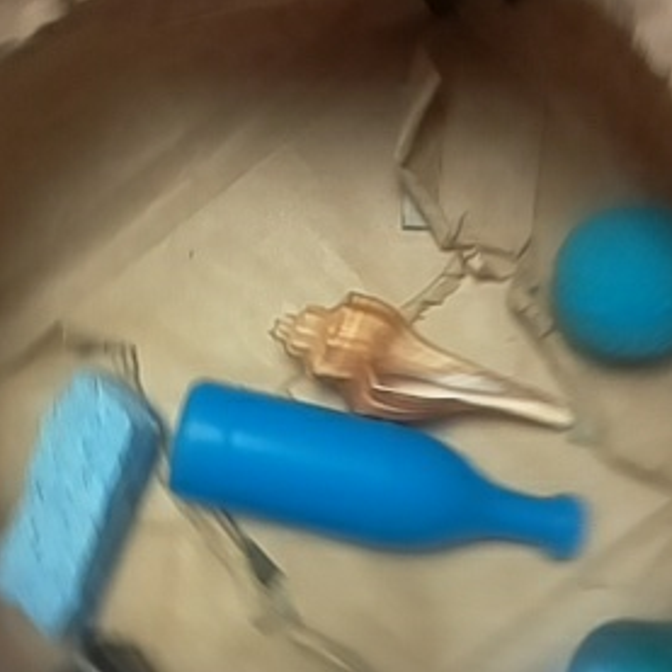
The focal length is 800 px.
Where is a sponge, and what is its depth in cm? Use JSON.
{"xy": [98, 445], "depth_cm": 21.9}
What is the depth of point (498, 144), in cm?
23.4
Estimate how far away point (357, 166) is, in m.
0.243
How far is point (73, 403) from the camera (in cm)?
22.3
